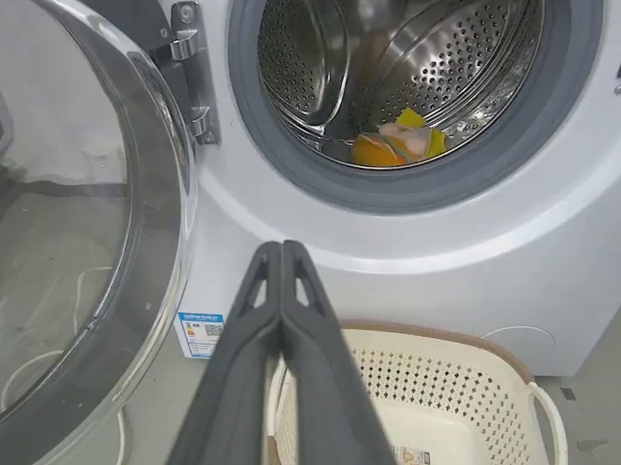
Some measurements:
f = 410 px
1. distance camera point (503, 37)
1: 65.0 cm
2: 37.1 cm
1
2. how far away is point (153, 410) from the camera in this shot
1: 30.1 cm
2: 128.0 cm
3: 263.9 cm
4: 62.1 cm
4
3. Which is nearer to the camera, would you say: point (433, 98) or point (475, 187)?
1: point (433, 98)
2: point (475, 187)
2
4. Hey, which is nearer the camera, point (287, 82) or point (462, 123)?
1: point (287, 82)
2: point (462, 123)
2
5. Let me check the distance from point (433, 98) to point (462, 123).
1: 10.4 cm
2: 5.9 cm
1
